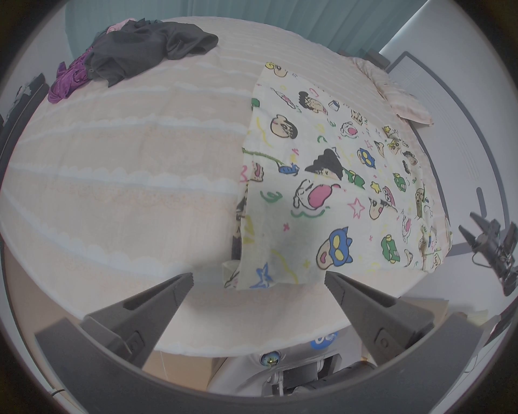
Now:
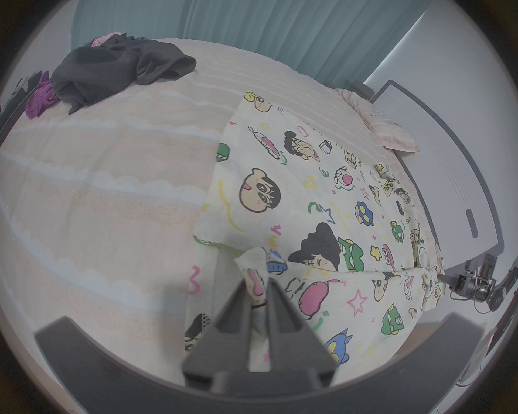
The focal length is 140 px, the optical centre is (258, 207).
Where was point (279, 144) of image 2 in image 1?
[295, 100]
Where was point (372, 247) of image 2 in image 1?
[373, 182]
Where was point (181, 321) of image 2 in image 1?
[235, 199]
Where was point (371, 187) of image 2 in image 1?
[375, 142]
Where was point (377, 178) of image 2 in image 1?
[383, 137]
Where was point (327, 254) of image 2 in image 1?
[333, 169]
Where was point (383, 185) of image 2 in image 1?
[389, 144]
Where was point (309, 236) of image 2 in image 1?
[319, 157]
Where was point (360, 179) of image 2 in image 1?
[365, 133]
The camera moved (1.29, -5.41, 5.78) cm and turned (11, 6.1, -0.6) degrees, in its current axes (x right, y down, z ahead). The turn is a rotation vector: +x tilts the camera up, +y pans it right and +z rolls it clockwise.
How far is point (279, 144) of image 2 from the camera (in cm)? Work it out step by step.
Match in image 1: (295, 100)
Lens distortion: too large to triangulate
Depth: about 17.3 cm
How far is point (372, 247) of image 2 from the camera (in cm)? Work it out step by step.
Match in image 1: (373, 182)
Lens distortion: too large to triangulate
Depth: about 15.3 cm
